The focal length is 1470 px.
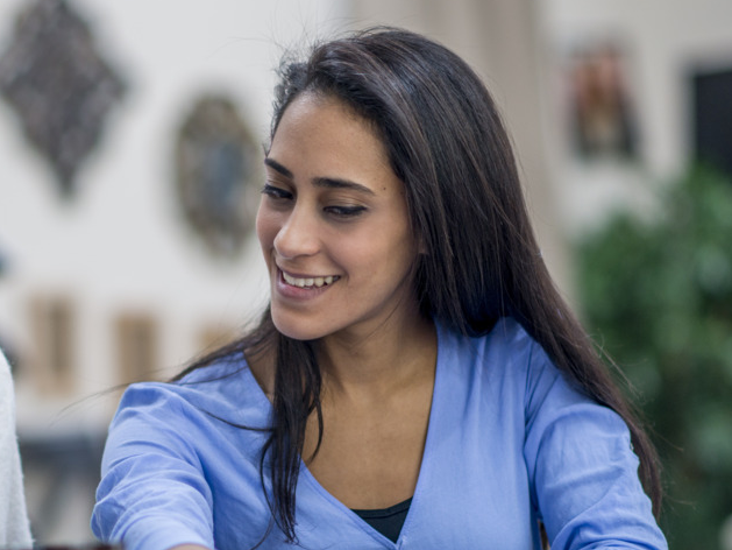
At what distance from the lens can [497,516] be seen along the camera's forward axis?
4.71 feet

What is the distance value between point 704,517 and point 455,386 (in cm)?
438

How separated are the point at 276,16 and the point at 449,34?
0.89 metres

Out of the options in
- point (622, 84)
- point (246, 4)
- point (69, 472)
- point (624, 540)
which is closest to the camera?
point (624, 540)

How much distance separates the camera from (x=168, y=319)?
5.08 metres

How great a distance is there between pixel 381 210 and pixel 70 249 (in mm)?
3480

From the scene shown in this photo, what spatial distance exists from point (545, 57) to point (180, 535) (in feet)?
17.3

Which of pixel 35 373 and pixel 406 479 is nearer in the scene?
pixel 406 479

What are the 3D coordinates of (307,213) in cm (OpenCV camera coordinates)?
(-6, -6, 146)

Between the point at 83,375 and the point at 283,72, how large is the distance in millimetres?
3284

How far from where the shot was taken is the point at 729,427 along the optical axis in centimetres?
546

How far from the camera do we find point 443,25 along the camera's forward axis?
5.93 metres

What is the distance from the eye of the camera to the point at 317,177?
57.4 inches

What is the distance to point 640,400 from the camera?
173cm

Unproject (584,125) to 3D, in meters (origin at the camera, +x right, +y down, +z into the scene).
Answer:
(0.95, -0.65, 6.55)

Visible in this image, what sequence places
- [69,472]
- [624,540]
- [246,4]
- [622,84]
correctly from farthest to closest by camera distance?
[622,84] → [246,4] → [69,472] → [624,540]

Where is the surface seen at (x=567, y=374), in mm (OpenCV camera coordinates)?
(205, 102, 1542)

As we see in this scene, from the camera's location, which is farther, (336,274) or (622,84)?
(622,84)

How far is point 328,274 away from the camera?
1446mm

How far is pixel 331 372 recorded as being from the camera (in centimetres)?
155

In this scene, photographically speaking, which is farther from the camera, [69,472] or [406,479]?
[69,472]

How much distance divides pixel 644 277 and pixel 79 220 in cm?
212

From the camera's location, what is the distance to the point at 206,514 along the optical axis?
4.29 ft
